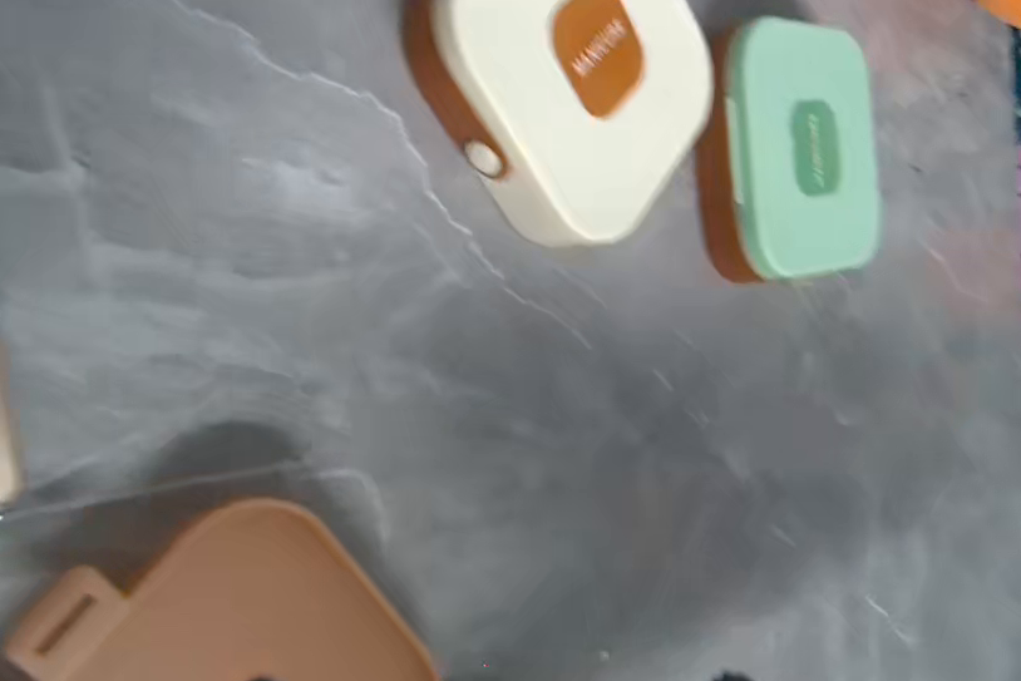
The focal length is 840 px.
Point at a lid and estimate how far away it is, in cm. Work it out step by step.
Position in the image: (798, 73)
Edges: (791, 21), (813, 274)
Size in the image = √((813 − 791)² + (274 − 21)²) = 254 px
Actual size ≈ 10.5 cm
Depth = focal length × actual size ÷ size in the image = 840 × 10.5 ÷ 254 = 34.7 cm
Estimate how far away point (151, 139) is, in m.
0.217
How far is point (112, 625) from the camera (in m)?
0.187
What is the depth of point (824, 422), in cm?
42.3
